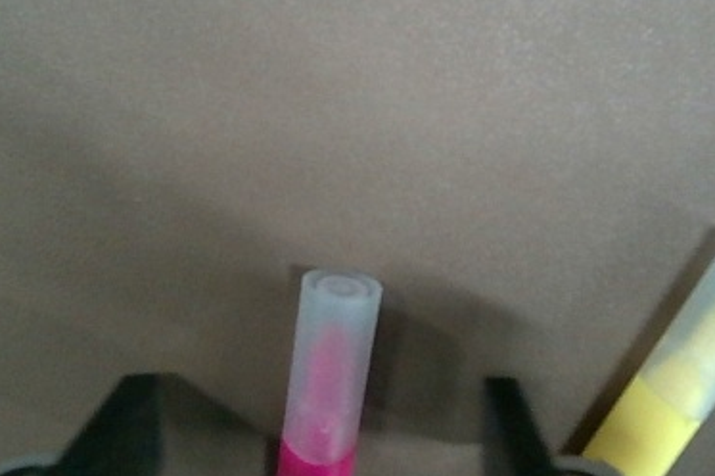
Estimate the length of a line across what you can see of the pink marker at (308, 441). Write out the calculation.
True size ~ 1.5 cm
Endpoints: (282, 438), (355, 448)
Size in the image = sqrt((355 - 282)**2 + (448 - 438)**2) = 74 px
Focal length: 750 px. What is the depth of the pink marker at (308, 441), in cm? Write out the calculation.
Distance = focal length * true size / size in the image = 750 * 1.5 / 74 = 15.2 cm
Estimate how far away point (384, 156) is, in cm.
14.1
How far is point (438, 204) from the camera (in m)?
0.144
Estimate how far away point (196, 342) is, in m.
0.150
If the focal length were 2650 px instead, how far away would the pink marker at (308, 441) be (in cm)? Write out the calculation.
Distance = focal length * true size / size in the image = 2650 * 1.5 / 74 = 53.7 cm
